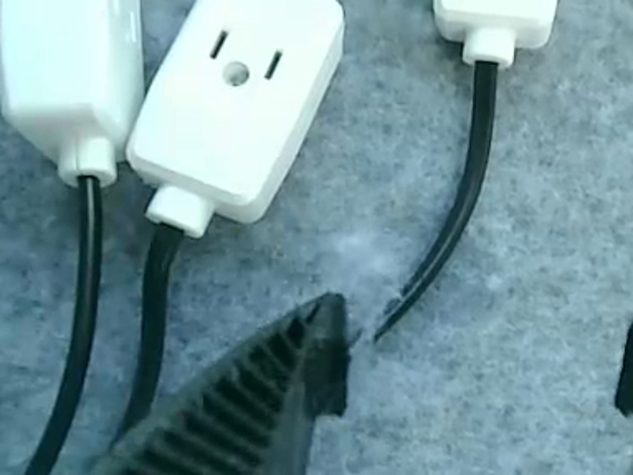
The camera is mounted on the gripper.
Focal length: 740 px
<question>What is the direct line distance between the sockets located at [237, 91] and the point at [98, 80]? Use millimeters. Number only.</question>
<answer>27</answer>
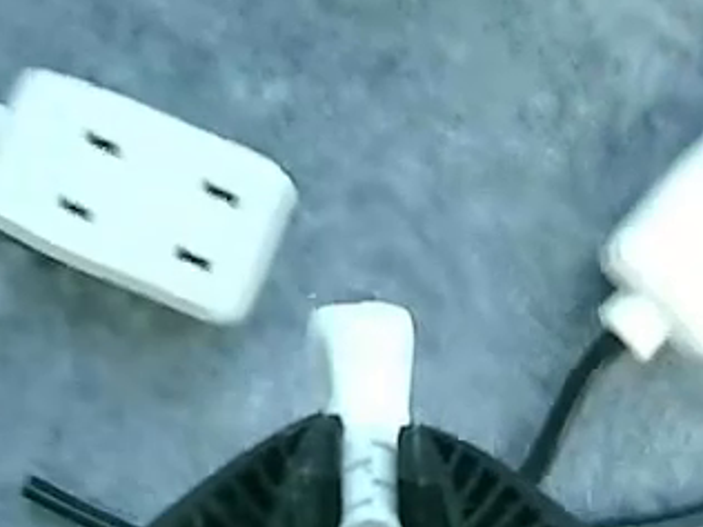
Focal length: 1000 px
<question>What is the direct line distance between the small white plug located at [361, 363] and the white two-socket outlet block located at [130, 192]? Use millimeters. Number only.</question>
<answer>59</answer>
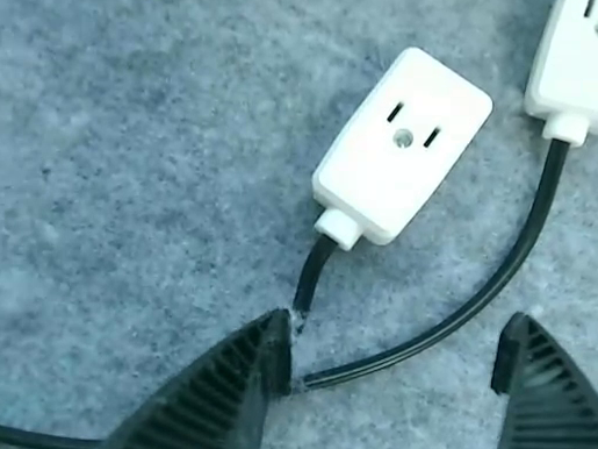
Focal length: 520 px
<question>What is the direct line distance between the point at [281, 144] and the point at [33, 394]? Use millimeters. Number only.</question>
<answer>96</answer>
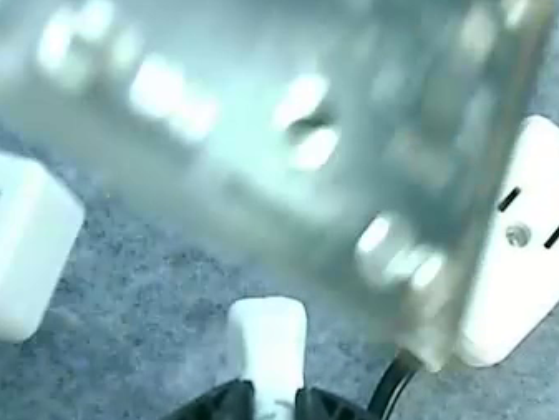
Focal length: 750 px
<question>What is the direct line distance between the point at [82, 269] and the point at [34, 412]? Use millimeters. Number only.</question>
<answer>32</answer>
